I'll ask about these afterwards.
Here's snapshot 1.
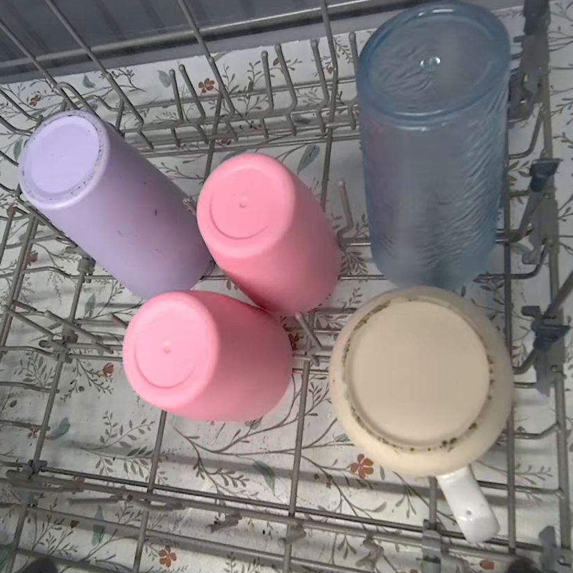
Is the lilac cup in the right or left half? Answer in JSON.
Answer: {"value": "left"}
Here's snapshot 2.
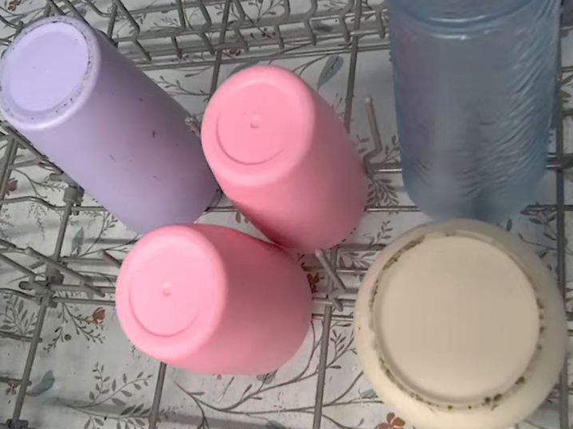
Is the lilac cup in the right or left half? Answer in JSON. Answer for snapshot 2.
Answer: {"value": "left"}
